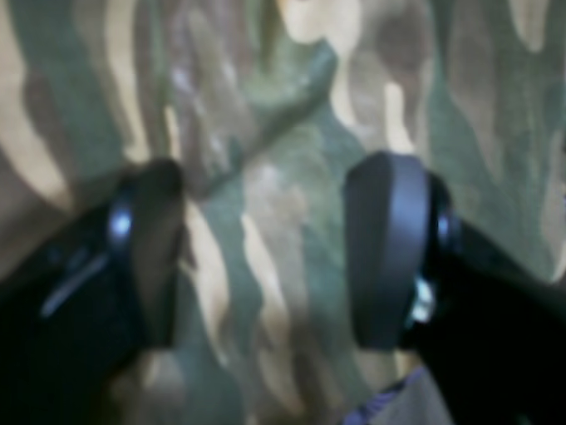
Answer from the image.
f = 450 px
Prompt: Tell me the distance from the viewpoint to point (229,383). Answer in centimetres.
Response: about 13.2 centimetres

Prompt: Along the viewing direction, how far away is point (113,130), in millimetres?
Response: about 108 millimetres

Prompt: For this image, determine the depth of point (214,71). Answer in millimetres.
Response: about 114 millimetres

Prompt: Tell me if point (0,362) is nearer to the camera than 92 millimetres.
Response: yes

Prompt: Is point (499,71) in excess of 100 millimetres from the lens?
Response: yes

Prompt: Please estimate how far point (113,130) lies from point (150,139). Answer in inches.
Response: about 0.4 inches

